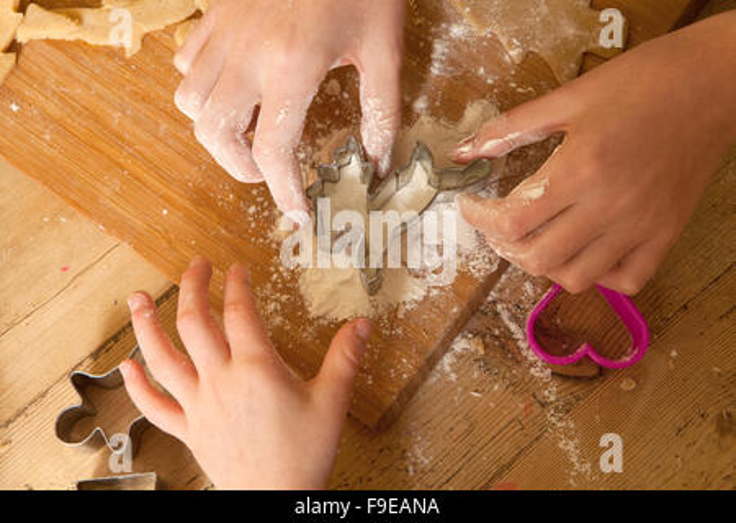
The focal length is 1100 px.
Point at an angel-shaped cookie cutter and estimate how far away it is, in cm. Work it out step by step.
Location: (398, 187)
Edges: (314, 203), (494, 169)
Apparent size = √((494 − 314)² + (203 − 169)²) = 183 px
Real size ≈ 8.7 cm
Distance = focal length × real size / apparent size = 1100 × 8.7 / 183 = 52.3 cm
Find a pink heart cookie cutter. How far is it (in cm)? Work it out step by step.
Location: (587, 348)
Edges: (527, 332), (648, 332)
Apparent size = 648 − 527 = 121 px
Real size ≈ 5.9 cm
Distance = focal length × real size / apparent size = 1100 × 5.9 / 121 = 53.6 cm
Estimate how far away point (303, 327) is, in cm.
53.3
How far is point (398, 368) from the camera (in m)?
0.53
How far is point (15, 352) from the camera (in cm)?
56.3
